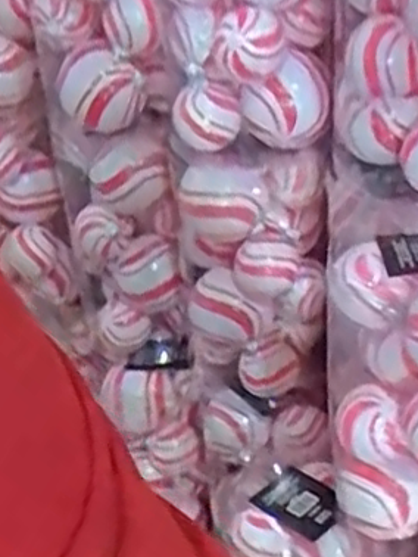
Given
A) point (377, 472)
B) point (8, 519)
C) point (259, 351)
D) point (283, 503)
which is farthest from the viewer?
point (259, 351)

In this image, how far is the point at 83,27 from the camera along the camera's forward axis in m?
0.677

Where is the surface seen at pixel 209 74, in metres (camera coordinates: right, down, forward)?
(0.001, -0.146, 0.629)

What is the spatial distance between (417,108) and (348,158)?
0.213 feet

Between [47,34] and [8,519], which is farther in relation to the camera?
[47,34]

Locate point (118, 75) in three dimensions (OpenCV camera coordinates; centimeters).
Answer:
(-7.0, -15.7, 68.4)

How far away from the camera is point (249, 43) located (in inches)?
22.49

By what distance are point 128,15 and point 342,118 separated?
195 millimetres

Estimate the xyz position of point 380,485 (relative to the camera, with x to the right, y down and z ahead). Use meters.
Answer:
(0.110, 0.132, 0.547)

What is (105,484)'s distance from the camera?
0.770 ft

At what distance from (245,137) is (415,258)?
0.212 m

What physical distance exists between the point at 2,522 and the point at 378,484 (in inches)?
14.57

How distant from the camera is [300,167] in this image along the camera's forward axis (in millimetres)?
656

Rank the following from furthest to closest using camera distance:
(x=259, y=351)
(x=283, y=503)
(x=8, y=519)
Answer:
(x=259, y=351), (x=283, y=503), (x=8, y=519)

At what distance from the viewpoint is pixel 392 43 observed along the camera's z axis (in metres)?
0.554

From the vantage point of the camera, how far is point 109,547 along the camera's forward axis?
0.771 feet

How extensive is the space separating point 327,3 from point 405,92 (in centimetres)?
9.0

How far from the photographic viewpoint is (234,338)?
2.318 feet

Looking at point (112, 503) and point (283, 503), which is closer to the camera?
point (112, 503)

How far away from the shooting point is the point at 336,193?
24.05 inches

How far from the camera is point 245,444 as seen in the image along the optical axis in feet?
2.399

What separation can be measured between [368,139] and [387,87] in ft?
0.120

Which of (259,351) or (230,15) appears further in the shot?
(259,351)
